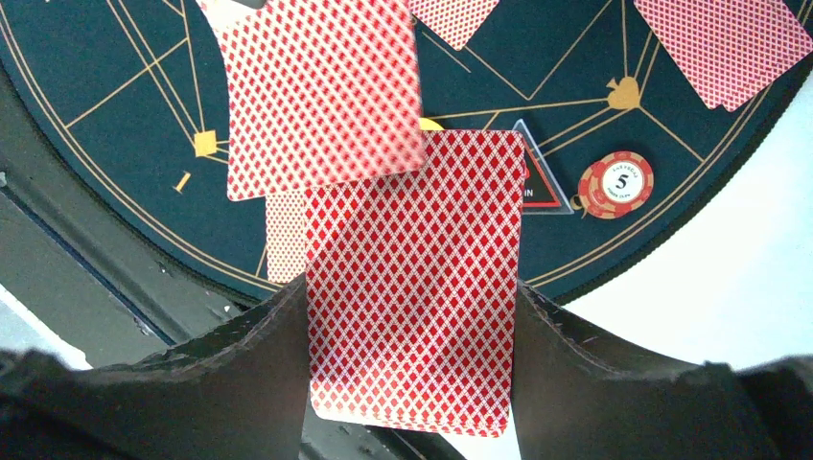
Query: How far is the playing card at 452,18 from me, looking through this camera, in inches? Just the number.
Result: 10.6
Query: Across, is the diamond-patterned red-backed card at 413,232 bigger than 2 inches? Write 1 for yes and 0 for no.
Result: 1
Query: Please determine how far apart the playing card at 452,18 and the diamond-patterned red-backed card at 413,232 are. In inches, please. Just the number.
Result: 8.2
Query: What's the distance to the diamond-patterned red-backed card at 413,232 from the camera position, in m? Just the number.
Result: 0.117
